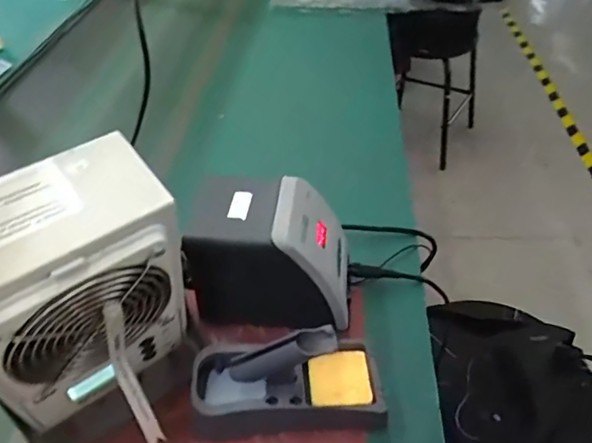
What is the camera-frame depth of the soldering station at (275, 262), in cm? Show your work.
Edges: (181, 248), (347, 247)
True span parallel to the image plane ≈ 16.6 cm
Span in the image = √((347 - 181)² + (248 - 247)²) = 166 px
Focal length ≈ 520 px
Distance = focal length × true span / span in the image = 520 × 16.6 / 166 = 52.0 cm
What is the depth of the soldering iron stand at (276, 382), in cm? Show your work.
Edges: (190, 387), (378, 375)
True span parallel to the image plane ≈ 16.3 cm
Span in the image = √((378 - 190)² + (387 - 375)²) = 188 px
Distance = focal length × true span / span in the image = 520 × 16.3 / 188 = 45.1 cm
